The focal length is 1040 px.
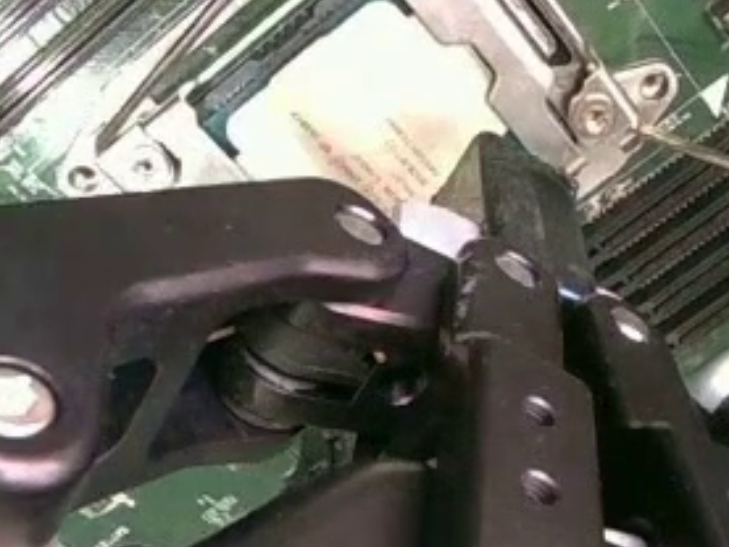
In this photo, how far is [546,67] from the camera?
0.190 meters

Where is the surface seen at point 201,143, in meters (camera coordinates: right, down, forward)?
(-0.030, -0.024, 0.194)

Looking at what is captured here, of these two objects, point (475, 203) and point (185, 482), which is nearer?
point (475, 203)

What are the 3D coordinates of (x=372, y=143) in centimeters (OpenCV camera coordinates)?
(0.2, -2.4, 19.4)

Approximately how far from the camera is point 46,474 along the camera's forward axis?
6.8cm

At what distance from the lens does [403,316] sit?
11.5 cm

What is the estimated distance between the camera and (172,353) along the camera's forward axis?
9.6 cm

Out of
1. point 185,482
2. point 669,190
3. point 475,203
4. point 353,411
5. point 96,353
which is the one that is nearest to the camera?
point 96,353

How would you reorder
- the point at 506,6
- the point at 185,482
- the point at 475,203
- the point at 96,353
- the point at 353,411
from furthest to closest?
the point at 185,482, the point at 506,6, the point at 475,203, the point at 353,411, the point at 96,353

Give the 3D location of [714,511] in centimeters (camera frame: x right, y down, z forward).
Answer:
(3.0, 2.1, 8.9)

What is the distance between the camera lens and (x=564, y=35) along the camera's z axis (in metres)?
0.193

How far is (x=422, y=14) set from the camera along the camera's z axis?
0.183 metres

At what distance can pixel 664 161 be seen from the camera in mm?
208

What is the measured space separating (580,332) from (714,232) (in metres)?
0.098

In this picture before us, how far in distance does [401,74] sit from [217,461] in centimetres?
9.9

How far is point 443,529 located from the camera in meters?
0.077

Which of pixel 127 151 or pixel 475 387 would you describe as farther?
pixel 127 151

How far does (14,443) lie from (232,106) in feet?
0.426

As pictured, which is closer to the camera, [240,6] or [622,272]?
[240,6]

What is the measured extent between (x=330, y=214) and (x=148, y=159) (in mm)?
89

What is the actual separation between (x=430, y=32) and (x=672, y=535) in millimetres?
117

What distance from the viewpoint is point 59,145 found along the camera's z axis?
0.654 feet

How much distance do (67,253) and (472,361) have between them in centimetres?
3.7
